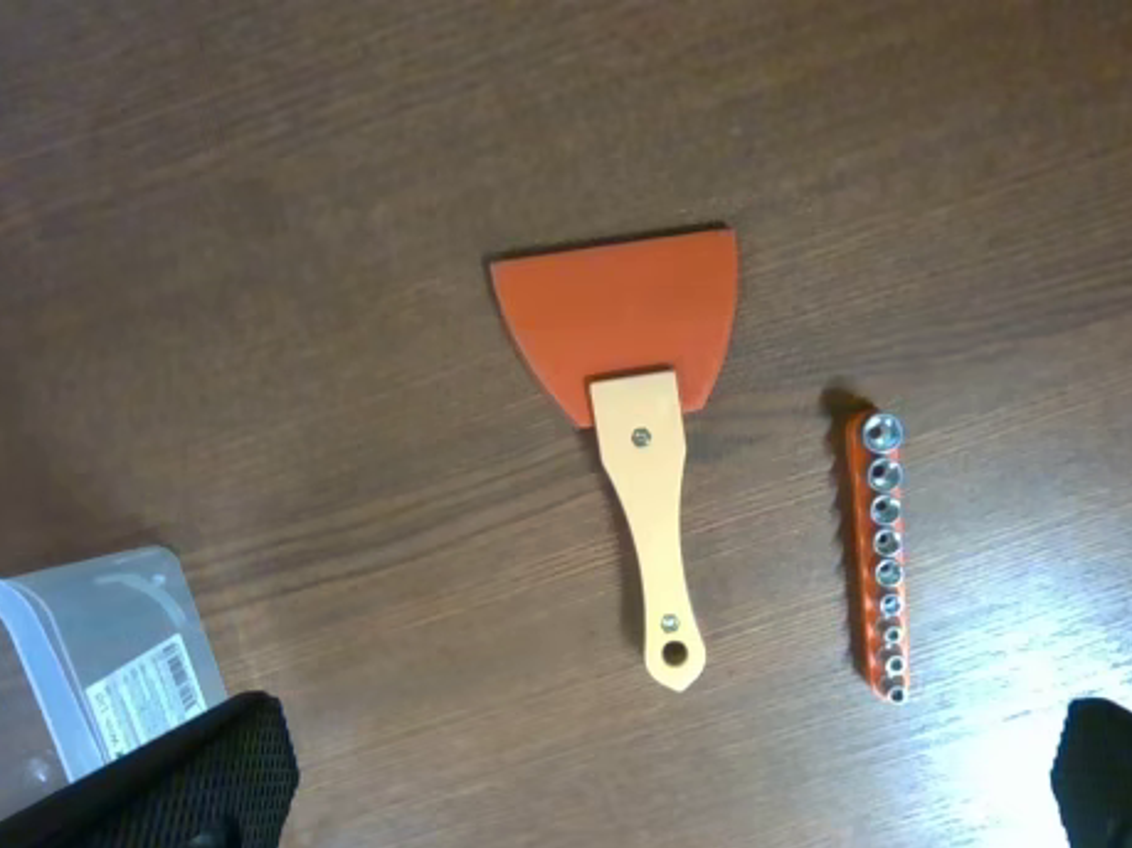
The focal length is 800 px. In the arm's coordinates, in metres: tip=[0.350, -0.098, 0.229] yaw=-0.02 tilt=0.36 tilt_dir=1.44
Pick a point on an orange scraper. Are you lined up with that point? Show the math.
Orange scraper: pixel (620, 306)
Spot straight below the gripper: (646, 490)
Offset right in the image ~ -0.010 m
Offset up in the image ~ 0.073 m
Image right, in the arm's axes = (cos(yaw), sin(yaw)) = (cos(-0.02), sin(-0.02)) = (1.000, -0.020)
Image up, in the arm's axes = (-sin(yaw), cos(yaw)) = (0.020, 1.000)
Move = offset right * image right + offset up * image up = -0.010 * (1.000, -0.020) + 0.073 * (0.020, 1.000) = (-0.009, 0.073) m
Goal = tip + move = (0.350, -0.098) + (-0.009, 0.073) = (0.341, -0.025) m
Distance to move = sqrt((-0.009)**2 + 0.073**2) = 0.074 m
Lined up (within 0.02 m)? 0.074 >= 0.02, so no
